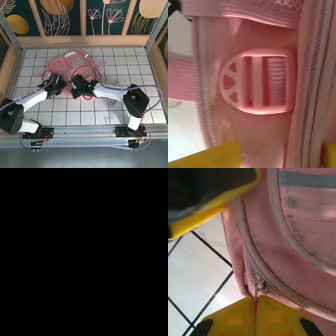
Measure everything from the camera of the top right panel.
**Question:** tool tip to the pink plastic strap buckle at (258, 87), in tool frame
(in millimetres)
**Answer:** You'd move 11 mm left, 33 mm up and 6 mm forward.

